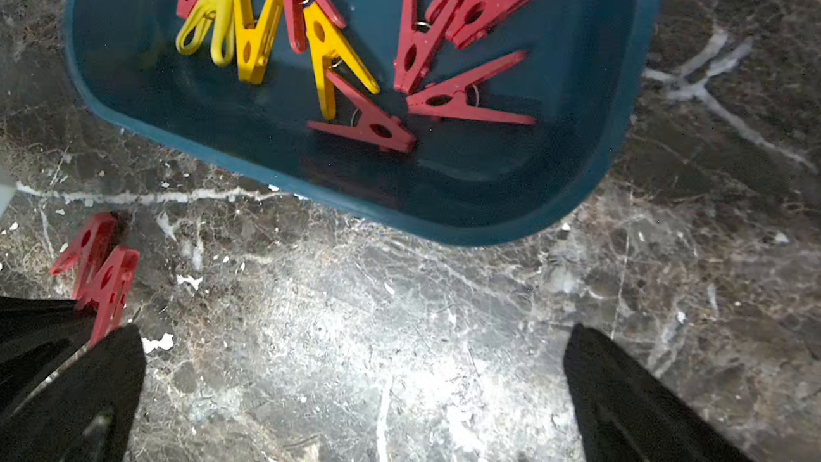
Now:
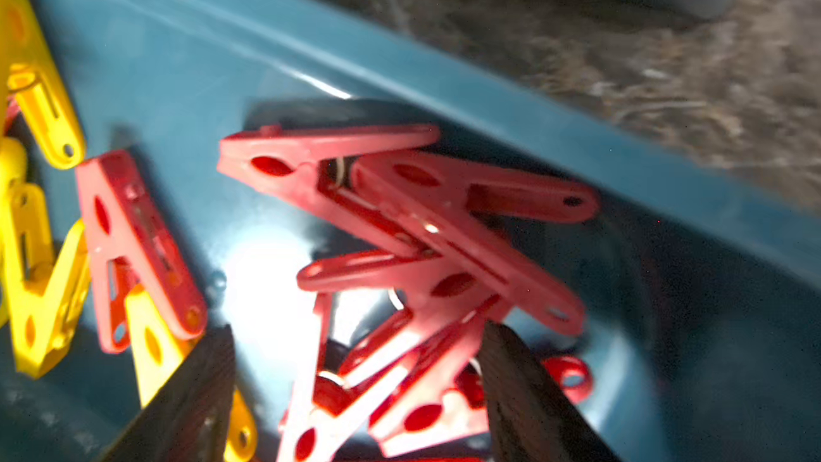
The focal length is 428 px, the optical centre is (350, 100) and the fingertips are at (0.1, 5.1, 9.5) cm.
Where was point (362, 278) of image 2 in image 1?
out of view
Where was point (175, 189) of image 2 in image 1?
out of view
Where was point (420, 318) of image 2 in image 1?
out of view
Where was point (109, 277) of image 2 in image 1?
[292, 7]
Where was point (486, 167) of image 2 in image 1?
out of view
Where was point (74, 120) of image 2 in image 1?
out of view
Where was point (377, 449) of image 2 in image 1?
[451, 43]
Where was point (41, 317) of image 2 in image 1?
[253, 40]
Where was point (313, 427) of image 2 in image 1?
[413, 44]
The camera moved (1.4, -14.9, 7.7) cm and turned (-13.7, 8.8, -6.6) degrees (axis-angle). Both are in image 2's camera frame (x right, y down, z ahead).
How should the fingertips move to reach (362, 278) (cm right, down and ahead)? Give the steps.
Same point in image 1: out of view, so can't triangulate
Depth by eye ~ 10.6 cm
Right of the camera ~ 0.3 cm
Down from the camera ~ 4.1 cm
Offset = (right, down, depth) - fingertips = (0.3, 4.1, 10.6) - (0.1, 5.1, 9.5) = (0.2, -1.0, 1.1) cm
Is that point where the fingertips would close? maybe
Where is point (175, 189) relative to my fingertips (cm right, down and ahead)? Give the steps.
Same point in image 1: out of view, so can't triangulate
Depth by eye ~ 12.8 cm
Right of the camera ~ -5.3 cm
Down from the camera ~ 2.5 cm
Offset = (right, down, depth) - fingertips = (-5.3, 2.5, 12.8) - (0.1, 5.1, 9.5) = (-5.4, -2.6, 3.3) cm
Is that point where the fingertips would close? no
